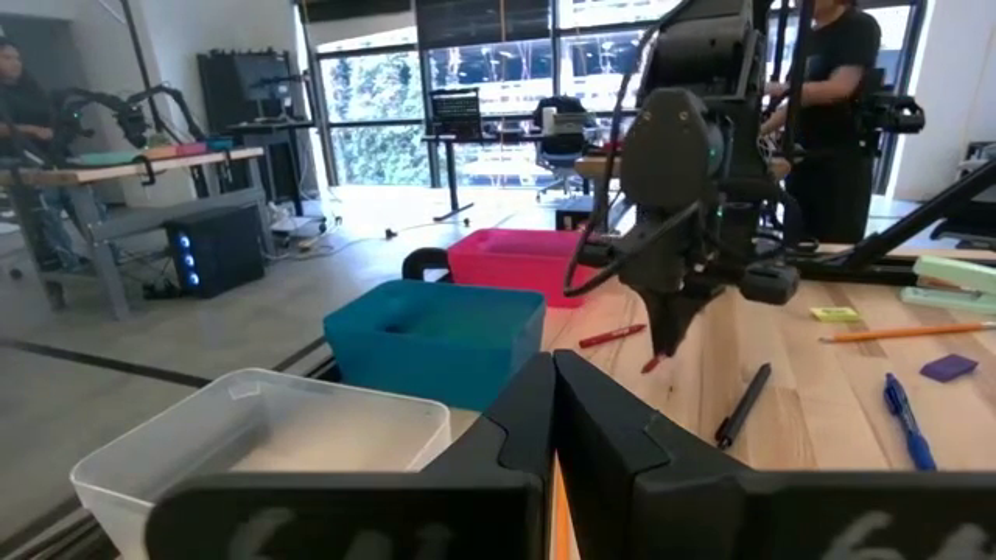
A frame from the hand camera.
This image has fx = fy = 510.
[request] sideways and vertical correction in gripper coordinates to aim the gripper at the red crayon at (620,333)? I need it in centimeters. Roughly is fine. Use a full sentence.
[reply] In gripper coordinates, pointing the fingers straight at the red crayon at (620,333) calls for a shift of 11 centimeters to the right and 18 centimeters down.
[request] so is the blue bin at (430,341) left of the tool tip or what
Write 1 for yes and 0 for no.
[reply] 1
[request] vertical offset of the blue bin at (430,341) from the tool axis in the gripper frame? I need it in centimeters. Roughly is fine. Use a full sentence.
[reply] The gripper's vertical error to the blue bin at (430,341), expressed in its own frame, is 13 centimeters down.
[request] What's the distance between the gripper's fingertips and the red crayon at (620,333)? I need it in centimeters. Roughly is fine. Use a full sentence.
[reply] The red crayon at (620,333) is located 45 centimeters from the end effector's fingertips.
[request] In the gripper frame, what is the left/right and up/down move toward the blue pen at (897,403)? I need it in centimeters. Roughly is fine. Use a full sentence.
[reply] To line the gripper up with the blue pen at (897,403) in its own frame, it should move 30 centimeters to the right and 17 centimeters down.
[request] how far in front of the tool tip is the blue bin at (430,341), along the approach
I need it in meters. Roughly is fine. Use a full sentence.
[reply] The remaining forward travel before the fingers are even with the blue bin at (430,341) is 0.27 meters.
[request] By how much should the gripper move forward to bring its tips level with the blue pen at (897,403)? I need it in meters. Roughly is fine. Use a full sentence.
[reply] The blue pen at (897,403) lies ahead of the gripper tips, along the gripper axis, by 0.24 meters.
